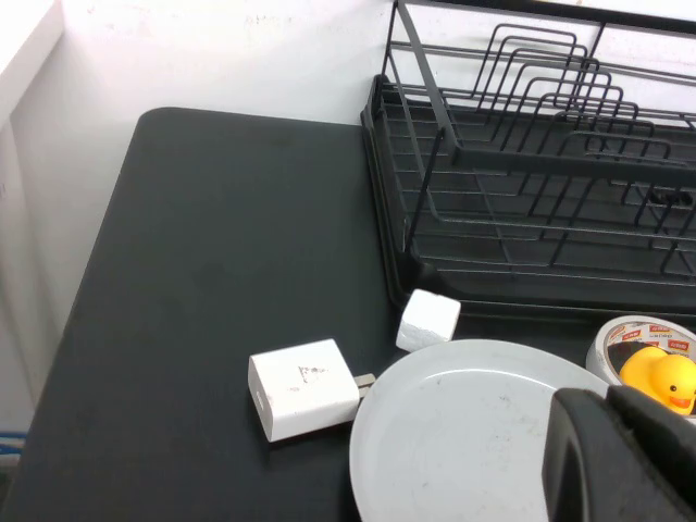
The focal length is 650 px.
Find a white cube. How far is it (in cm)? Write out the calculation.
Location: (431, 314)
Opposite edges: (421, 348), (437, 294)
Apparent size = sqrt((437 - 421)^2 + (348 - 294)^2) = 56 px
True size: about 3.7 cm
Distance = focal length * true size / apparent size = 650 * 3.7 / 56 = 42.9 cm
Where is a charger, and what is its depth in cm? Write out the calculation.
Location: (306, 390)
Opposite edges: (253, 400), (351, 376)
Apparent size = sqrt((351 - 253)^2 + (400 - 376)^2) = 101 px
True size: about 5.9 cm
Distance = focal length * true size / apparent size = 650 * 5.9 / 101 = 38.0 cm
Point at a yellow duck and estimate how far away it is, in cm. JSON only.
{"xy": [666, 377], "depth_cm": 42.0}
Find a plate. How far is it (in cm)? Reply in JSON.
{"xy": [448, 437], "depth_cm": 38.9}
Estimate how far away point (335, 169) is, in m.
0.62
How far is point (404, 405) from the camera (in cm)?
40.1
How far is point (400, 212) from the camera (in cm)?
52.1
